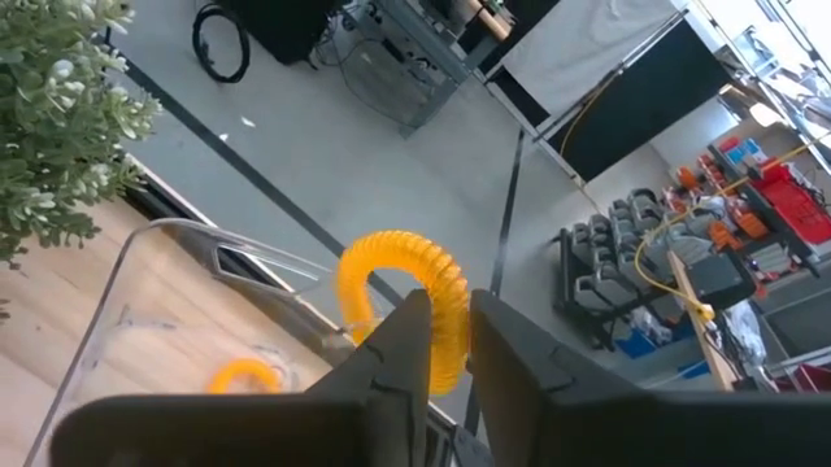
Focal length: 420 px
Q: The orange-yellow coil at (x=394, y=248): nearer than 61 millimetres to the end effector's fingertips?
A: Yes.
